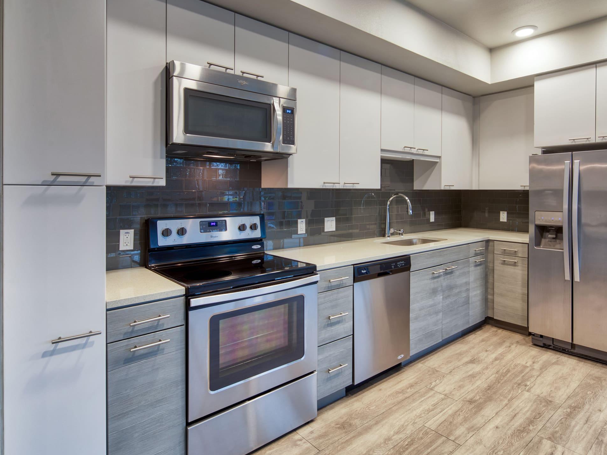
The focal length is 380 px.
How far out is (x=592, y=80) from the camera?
2.95m

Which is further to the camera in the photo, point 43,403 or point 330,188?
point 330,188

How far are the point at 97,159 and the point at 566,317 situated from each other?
11.0 ft

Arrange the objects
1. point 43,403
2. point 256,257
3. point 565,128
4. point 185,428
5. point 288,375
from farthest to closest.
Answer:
point 565,128 → point 256,257 → point 288,375 → point 185,428 → point 43,403

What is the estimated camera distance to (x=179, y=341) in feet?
5.52

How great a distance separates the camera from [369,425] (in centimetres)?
212

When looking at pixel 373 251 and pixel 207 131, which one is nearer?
pixel 207 131

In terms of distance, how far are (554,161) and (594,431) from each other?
190cm

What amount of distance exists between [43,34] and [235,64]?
98 cm

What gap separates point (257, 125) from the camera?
215cm

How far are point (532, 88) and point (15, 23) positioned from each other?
3865 mm

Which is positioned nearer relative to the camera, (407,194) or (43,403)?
(43,403)

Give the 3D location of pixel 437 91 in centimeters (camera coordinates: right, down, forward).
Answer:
(125, -126, 350)

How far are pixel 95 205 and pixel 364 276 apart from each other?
1536 mm

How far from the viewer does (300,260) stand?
2.32m

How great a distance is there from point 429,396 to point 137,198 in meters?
2.12

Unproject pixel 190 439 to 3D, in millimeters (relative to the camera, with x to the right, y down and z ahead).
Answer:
(-488, 929, 1713)

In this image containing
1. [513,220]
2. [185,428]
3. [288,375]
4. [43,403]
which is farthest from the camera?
[513,220]

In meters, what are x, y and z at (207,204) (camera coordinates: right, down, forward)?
(-0.58, -0.14, 2.38)

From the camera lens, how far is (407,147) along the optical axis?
3.18 metres

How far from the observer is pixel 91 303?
1.47 metres

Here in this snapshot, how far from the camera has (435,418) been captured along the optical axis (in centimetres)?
217

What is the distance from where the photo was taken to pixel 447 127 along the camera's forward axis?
3.62 metres
